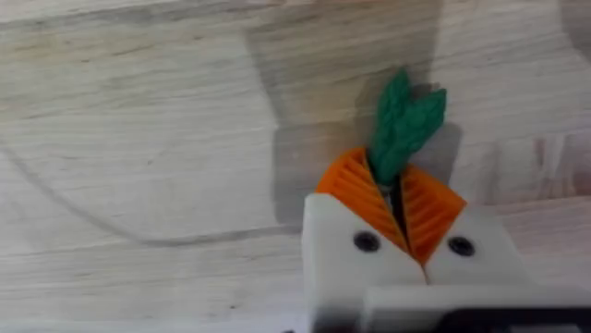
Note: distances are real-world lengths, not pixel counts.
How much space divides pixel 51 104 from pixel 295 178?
13.0cm

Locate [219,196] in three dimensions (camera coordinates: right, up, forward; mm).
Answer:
(-42, -15, 194)

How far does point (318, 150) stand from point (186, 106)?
7.2cm

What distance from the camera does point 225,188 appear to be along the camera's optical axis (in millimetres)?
192

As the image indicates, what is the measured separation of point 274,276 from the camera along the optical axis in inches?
8.69

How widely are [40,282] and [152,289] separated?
0.234 ft

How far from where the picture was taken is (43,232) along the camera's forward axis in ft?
0.659

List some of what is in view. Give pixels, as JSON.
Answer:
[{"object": "dark green vegetable", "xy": [404, 125]}]

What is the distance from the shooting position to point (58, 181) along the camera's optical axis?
18.7 cm

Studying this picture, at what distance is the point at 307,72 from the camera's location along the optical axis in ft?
0.543

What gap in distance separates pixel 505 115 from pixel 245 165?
0.468 ft

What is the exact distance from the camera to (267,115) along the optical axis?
0.571 ft

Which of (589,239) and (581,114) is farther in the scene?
(589,239)

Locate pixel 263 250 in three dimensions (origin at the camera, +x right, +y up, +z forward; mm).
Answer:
(-18, -50, 211)

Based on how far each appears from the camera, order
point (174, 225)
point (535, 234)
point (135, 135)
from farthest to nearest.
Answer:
point (535, 234)
point (174, 225)
point (135, 135)

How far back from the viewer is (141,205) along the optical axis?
7.67 inches

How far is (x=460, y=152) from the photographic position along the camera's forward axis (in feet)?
0.663

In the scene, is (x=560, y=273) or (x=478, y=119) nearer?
(x=478, y=119)
